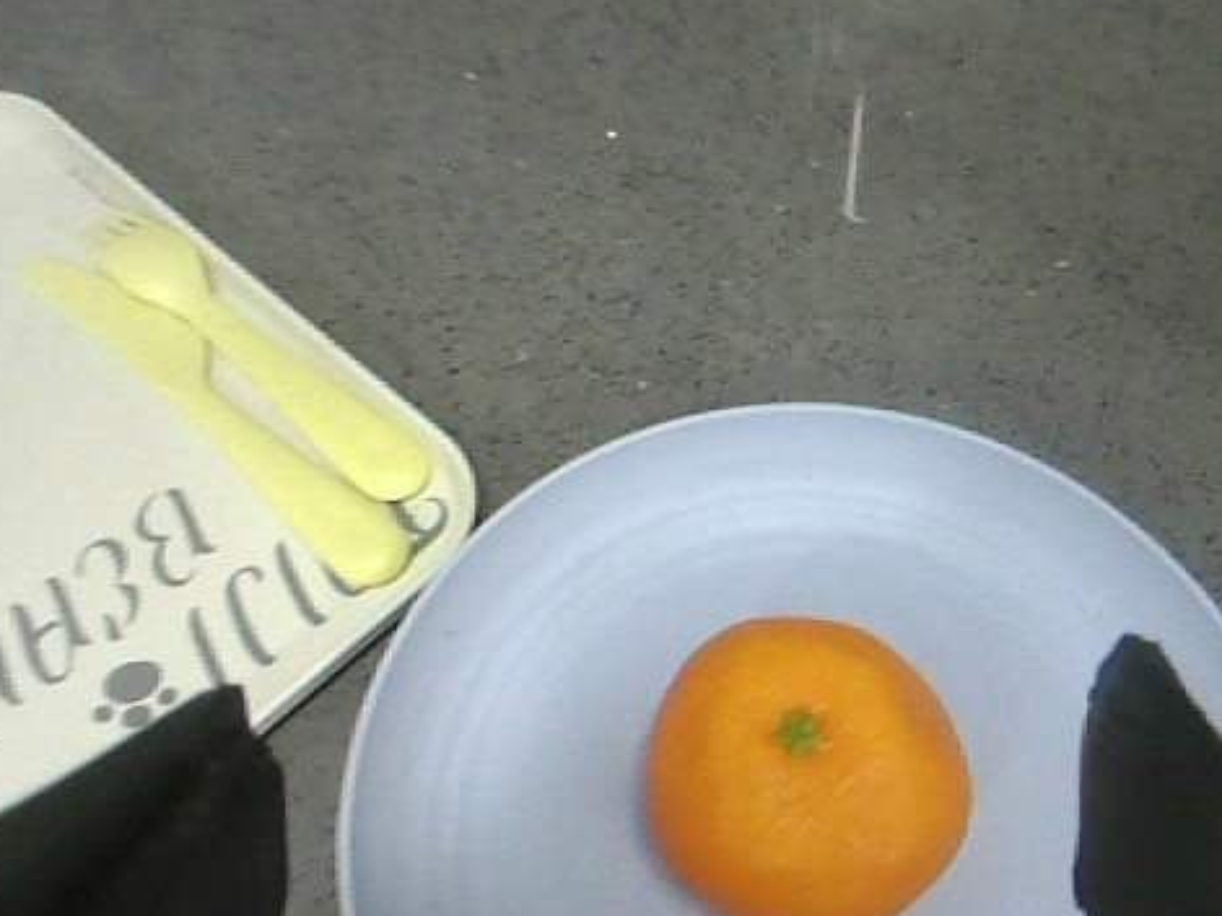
### With respect to the orange near 808,790, is the plate near 94,574 on the right or the left as seen in the photo?
A) right
B) left
B)

### If the fingers spread to 3.7 inches, is the orange near 808,790 too wide for them?
A) Yes
B) No
B)

### With the orange near 808,790 as the fixed target, is the plate near 94,574 moved down or up in the image?
A) up
B) down
B)

